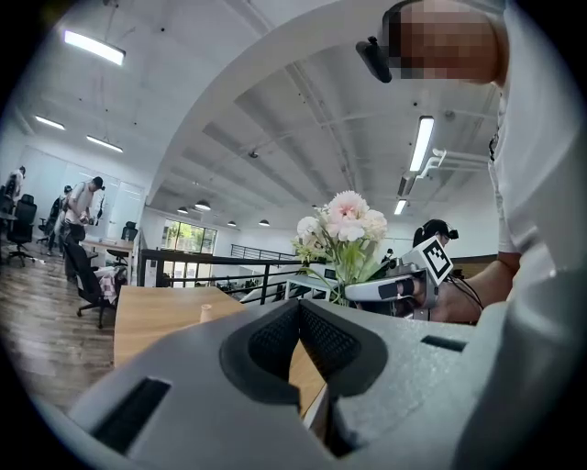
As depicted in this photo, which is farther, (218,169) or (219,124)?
(218,169)

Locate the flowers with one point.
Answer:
(345,226)

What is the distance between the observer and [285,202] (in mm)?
6777

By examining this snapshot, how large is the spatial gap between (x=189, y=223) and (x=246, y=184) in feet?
13.712

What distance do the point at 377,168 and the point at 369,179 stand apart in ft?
1.937

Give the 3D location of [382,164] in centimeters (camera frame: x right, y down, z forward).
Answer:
(213.9, -168.8, 285.5)

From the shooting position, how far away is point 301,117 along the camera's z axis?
2.179 m

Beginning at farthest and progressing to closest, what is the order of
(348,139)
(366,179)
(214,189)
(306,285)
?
(214,189) → (366,179) → (348,139) → (306,285)

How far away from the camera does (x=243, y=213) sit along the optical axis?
7.780 metres

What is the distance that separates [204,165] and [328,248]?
5326 mm

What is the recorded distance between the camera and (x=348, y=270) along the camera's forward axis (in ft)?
0.638

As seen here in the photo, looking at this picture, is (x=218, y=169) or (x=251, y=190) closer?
(x=218, y=169)

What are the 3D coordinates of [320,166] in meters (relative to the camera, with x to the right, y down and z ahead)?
(0.723, -1.933, 3.725)

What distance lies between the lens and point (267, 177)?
15.005ft

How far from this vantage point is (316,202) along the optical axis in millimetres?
6602

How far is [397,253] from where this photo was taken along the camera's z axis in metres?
4.757

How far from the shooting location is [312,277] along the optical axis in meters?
2.478

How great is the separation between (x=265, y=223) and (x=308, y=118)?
4.849m
